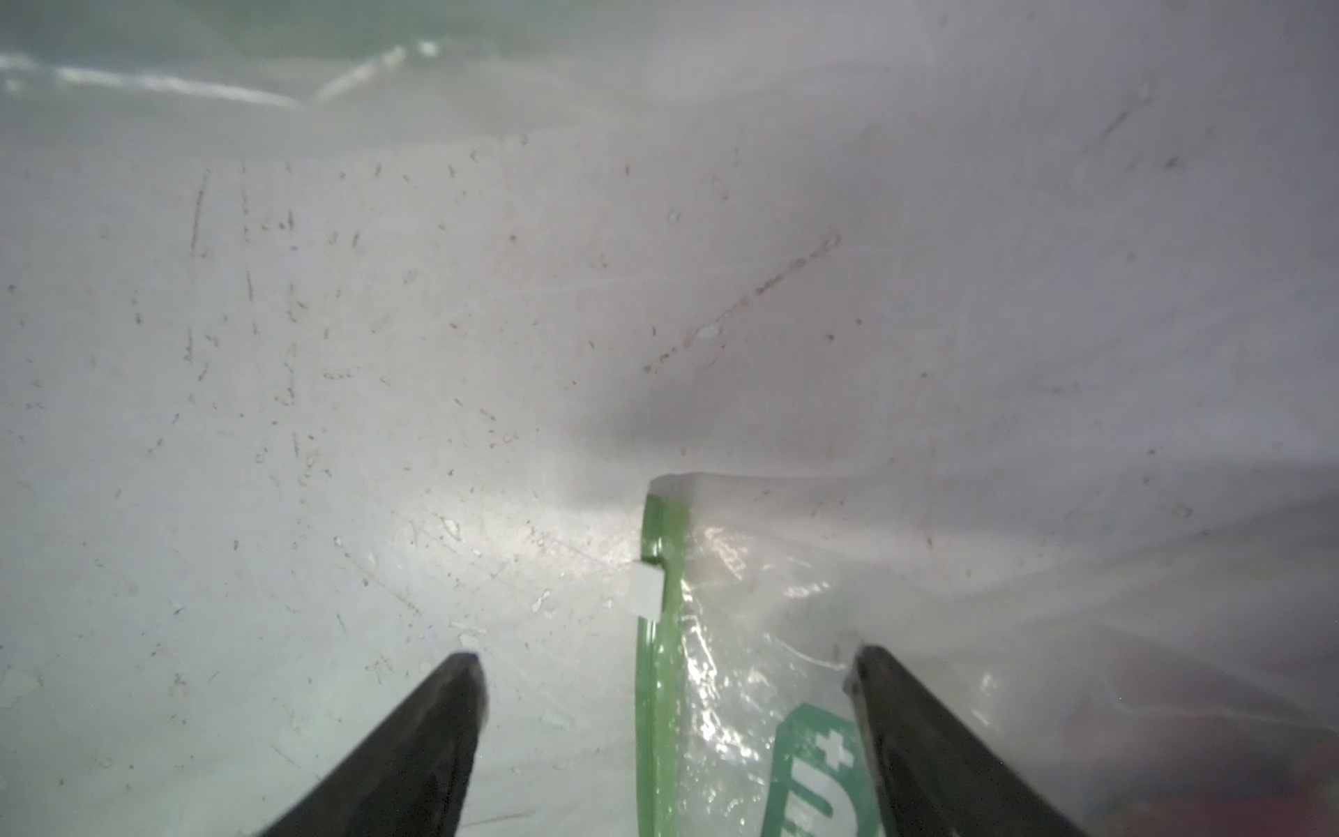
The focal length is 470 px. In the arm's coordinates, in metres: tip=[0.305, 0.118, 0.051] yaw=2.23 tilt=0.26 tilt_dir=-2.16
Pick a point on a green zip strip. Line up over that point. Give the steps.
Green zip strip: pixel (667, 515)
Spot straight below the gripper: (675, 572)
Error right in the image ≈ -0.003 m
Error up in the image ≈ 0.016 m
Image right, in the arm's axes = (cos(yaw), sin(yaw)) = (cos(2.23), sin(2.23)) = (-0.612, 0.790)
Image up, in the arm's axes = (-sin(yaw), cos(yaw)) = (-0.790, -0.612)
Move = error right * image right + error up * image up = -0.003 * (-0.612, 0.790) + 0.016 * (-0.790, -0.612) = (-0.011, -0.012) m
Target = tip + move = (0.305, 0.118) + (-0.011, -0.012) = (0.294, 0.106) m
Distance to move = sqrt((-0.011)^2 + (-0.012)^2) = 0.016 m
Lined up before the move (within 0.02 m)? 0.016 < 0.02, so yes
